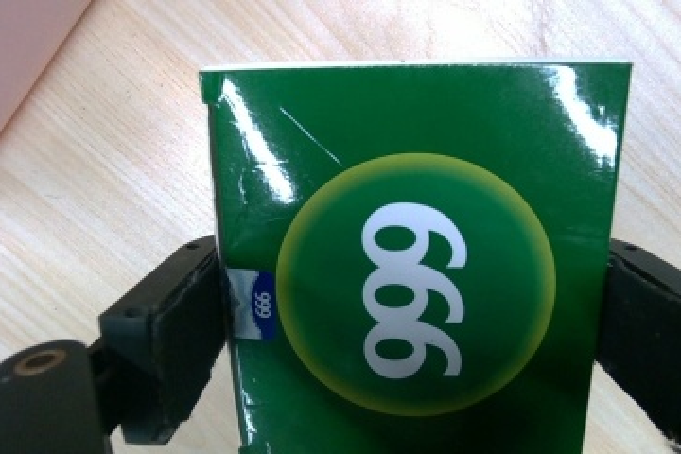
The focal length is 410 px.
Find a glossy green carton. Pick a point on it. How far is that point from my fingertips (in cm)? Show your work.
Where the fingertips would meet: pixel (398, 250), depth ≈ 11.2 cm
Glossy green carton: pixel (415, 176), depth ≈ 6.6 cm
Forward = object depth − fingertip depth = 6.6 − 11.2 = -4.6 cm
Right of the fingertips ≈ -0.1 cm
Down from the fingertips ≈ -1.4 cm
Total distance = √(forward² + right² + down²) = √((-4.6)² + (-0.1)² + (-1.4)²) = 4.8 cm
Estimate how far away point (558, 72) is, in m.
0.061
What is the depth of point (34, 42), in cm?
13.3
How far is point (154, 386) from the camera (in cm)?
6.1
